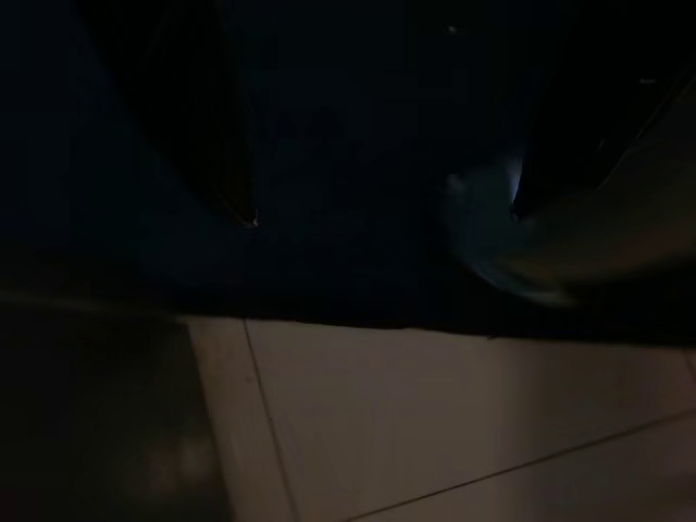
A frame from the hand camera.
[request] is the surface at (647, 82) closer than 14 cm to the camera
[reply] yes
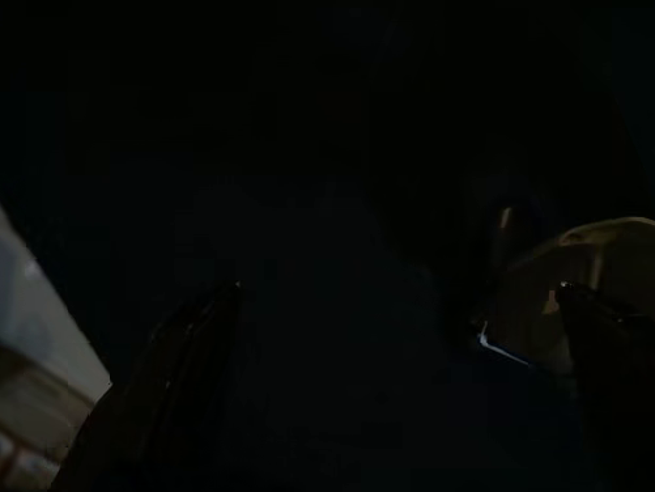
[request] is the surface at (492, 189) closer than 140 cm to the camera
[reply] yes
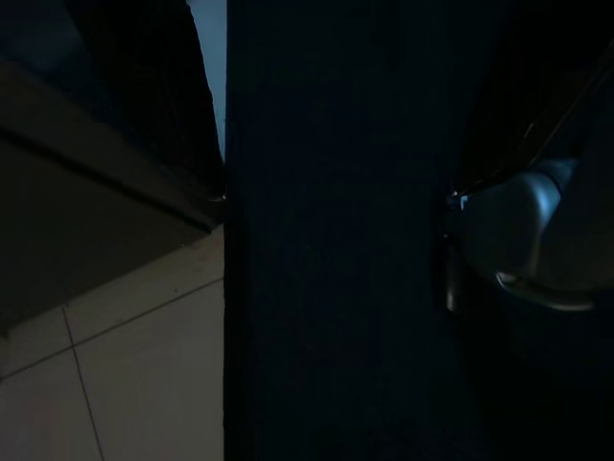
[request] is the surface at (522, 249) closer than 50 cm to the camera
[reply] yes
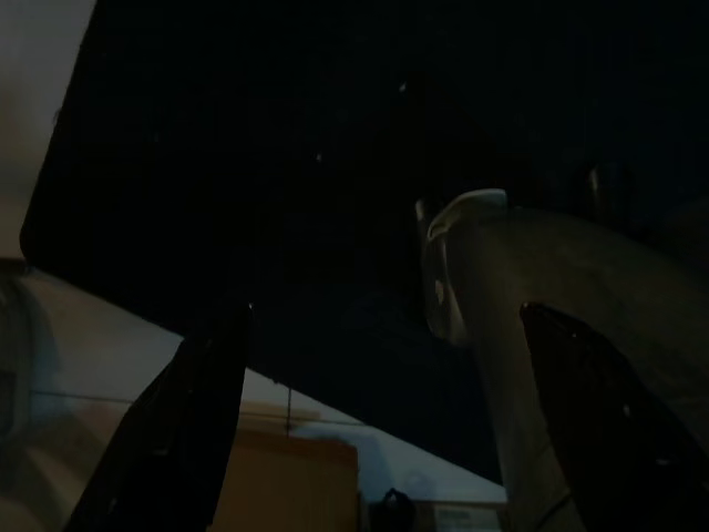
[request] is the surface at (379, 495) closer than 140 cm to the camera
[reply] yes
